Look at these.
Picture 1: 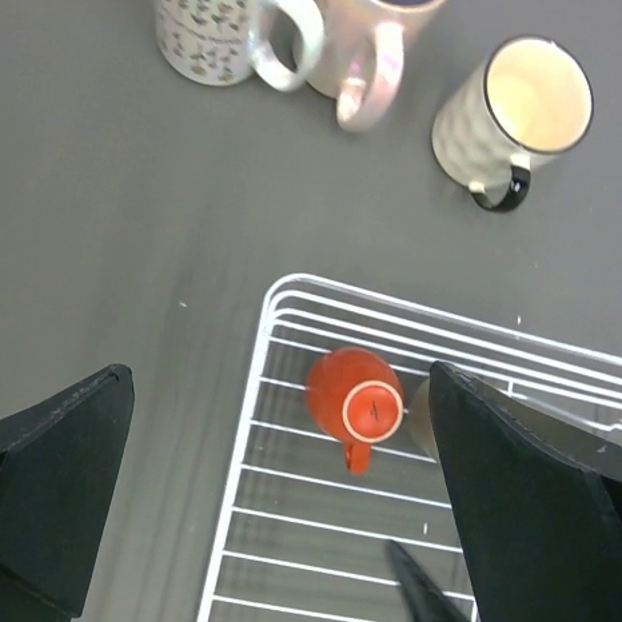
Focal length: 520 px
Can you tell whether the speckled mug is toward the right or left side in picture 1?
left

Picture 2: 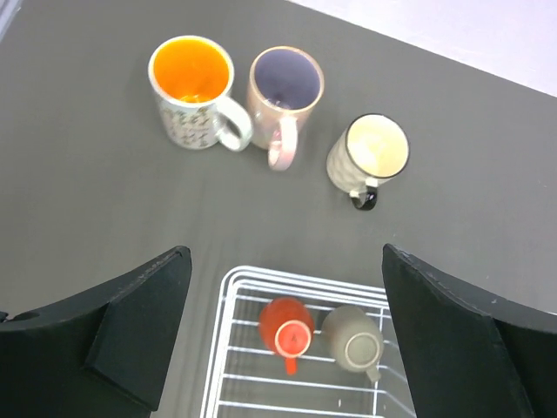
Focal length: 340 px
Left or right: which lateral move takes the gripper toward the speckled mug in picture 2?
left

